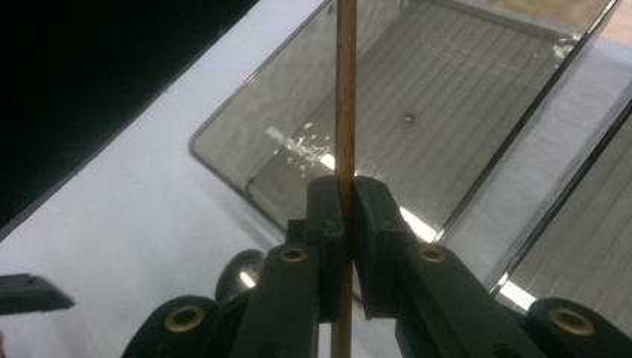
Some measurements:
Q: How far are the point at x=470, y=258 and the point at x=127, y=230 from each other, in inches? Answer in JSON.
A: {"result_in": 10.9}
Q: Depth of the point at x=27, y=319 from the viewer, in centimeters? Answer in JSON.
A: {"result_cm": 27.3}
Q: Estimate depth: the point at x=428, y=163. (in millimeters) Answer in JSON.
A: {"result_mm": 237}
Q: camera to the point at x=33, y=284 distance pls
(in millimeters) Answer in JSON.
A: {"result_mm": 147}
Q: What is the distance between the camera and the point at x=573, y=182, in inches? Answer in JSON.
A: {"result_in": 8.1}
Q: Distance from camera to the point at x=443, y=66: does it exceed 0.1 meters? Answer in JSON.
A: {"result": true}
